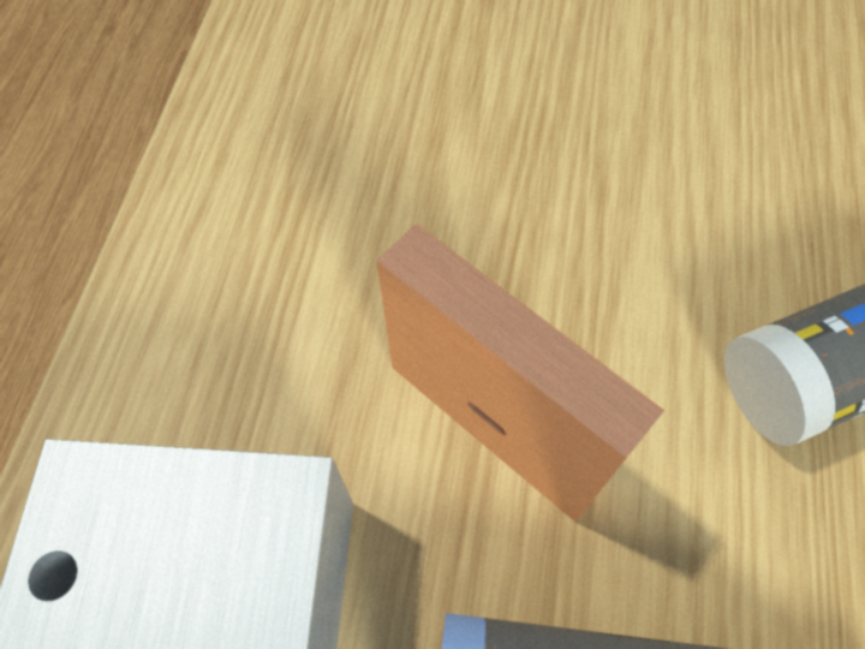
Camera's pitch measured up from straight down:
26 degrees
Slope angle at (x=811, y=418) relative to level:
55 degrees
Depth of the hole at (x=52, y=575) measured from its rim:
3.1cm
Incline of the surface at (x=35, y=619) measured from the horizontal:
0 degrees
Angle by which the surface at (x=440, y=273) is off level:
0 degrees
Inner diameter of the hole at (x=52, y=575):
1.7cm
